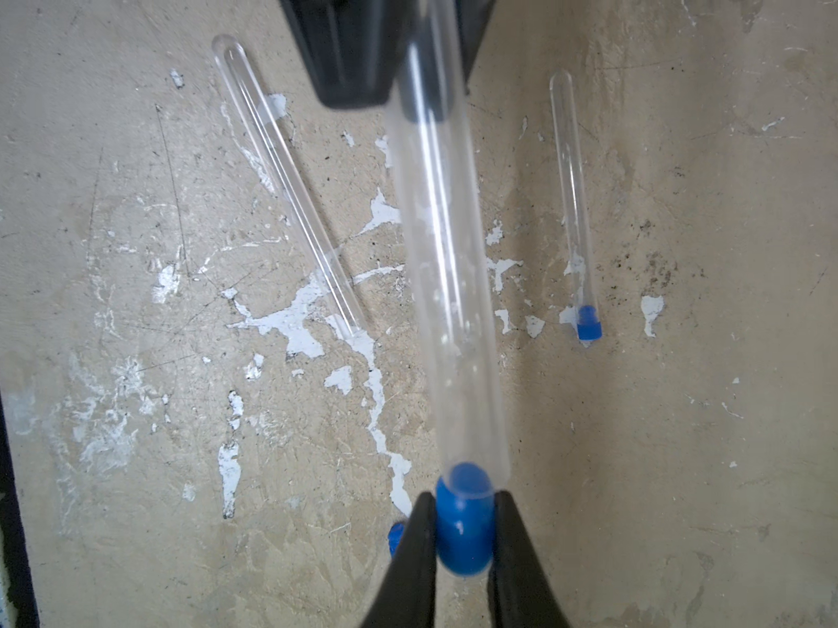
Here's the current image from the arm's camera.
Where does the seated stopper at (589,324) sit laterally compared with the fingertips? Answer: 85 millimeters to the right
Give the depth of the held stopper at (463,538) relative to the camera. Answer: 79 millimeters
In this image, is the plugged tube at (571,190) less than 100 millimeters from the tips of the fingers? Write 1 for yes and 0 for no. Answer: 0
What's the lateral misalignment of the open tube at (286,180) relative to the jaws? Answer: 95 millimeters to the left
Distance of the seated stopper at (589,324) from the lens? Answer: 237 millimeters
